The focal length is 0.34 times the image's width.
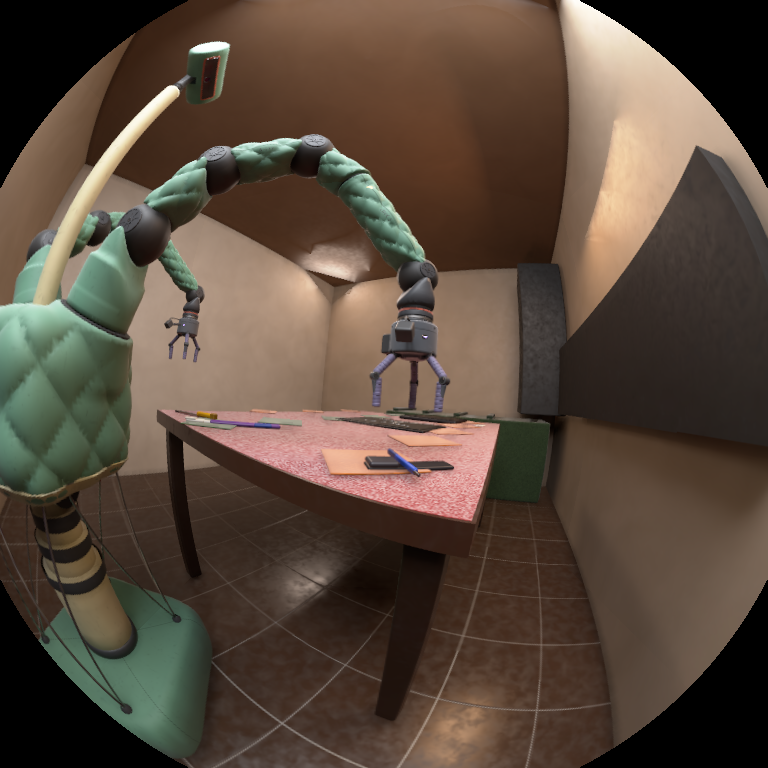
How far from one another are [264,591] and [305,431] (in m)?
0.747

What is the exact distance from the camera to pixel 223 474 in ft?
6.469

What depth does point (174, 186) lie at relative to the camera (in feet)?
0.778

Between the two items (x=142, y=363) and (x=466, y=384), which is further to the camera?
(x=466, y=384)

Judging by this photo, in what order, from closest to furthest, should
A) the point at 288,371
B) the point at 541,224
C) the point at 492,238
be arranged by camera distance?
the point at 541,224 < the point at 492,238 < the point at 288,371

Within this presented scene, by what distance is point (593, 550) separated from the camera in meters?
0.761

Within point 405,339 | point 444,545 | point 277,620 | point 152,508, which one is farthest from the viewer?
point 152,508

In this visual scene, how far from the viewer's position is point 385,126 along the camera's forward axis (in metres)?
1.013

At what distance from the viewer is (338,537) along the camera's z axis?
4.314ft

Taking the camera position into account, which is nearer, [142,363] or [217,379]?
[142,363]

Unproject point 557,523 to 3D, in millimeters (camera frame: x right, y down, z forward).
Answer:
(1266, 1018, 1406)

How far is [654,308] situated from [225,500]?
242.9 cm

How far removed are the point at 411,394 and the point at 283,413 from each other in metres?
0.920

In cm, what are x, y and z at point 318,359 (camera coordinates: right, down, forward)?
(-91.4, -34.2, 353.3)

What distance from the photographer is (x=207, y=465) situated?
204.2 cm

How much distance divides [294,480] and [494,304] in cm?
290.2

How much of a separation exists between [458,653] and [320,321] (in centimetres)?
368.0

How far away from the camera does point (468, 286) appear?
2.818 metres

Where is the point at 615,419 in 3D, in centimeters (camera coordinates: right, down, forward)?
(91.1, 14.0, 72.9)

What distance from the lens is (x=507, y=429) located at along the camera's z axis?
2.017m

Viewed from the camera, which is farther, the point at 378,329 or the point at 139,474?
the point at 378,329

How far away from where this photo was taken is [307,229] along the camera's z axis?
2.212 metres

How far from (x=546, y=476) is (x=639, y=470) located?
6.522 feet
